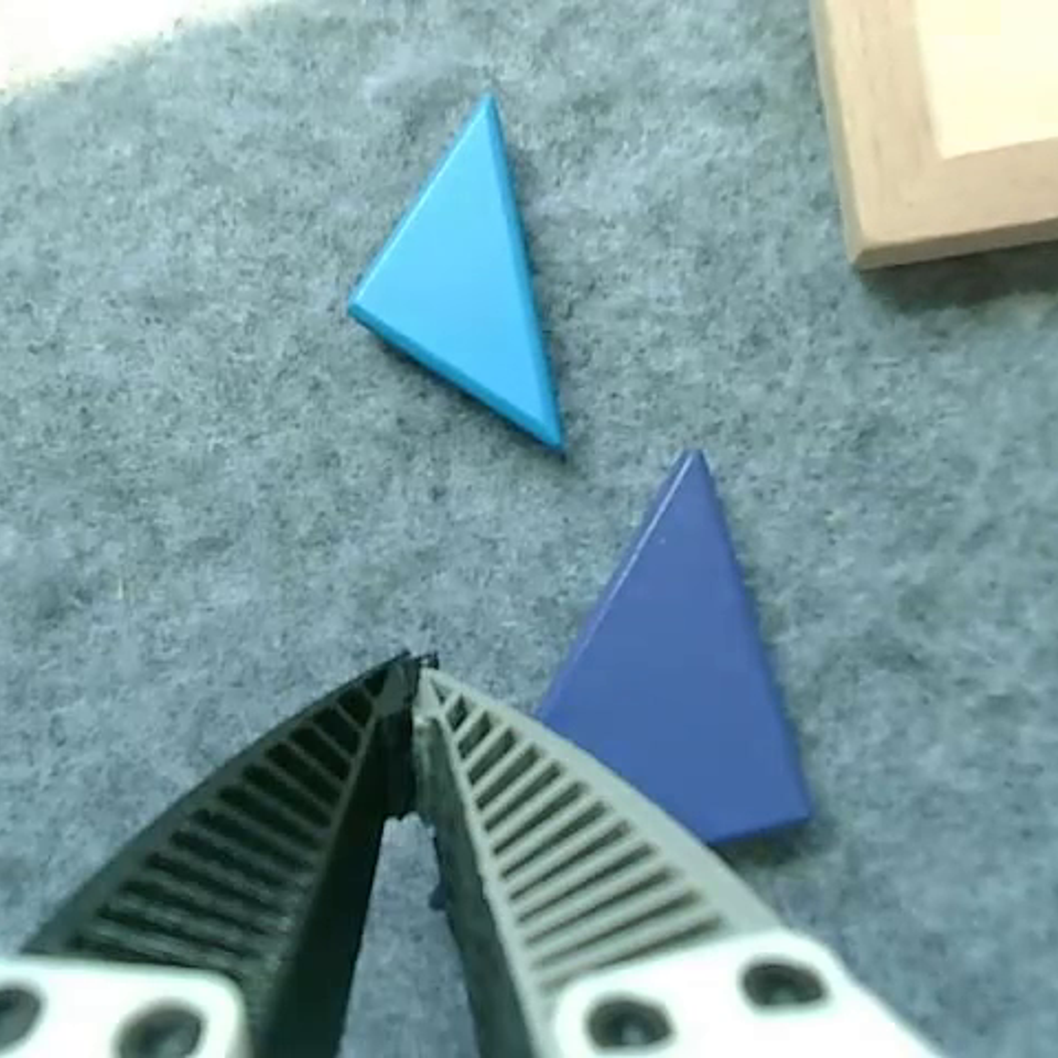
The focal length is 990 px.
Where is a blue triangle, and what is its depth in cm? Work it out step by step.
Position in the image: (444, 292)
Edge pixels: (348, 307), (528, 272)
Span in the image = √((528 - 348)² + (307 - 272)²) = 183 px
Physical span ≈ 2.4 cm
Distance = focal length · physical span / span in the image = 990 · 2.4 / 183 = 13.0 cm
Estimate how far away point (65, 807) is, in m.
0.144
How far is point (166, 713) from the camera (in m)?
0.142
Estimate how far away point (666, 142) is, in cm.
13.3
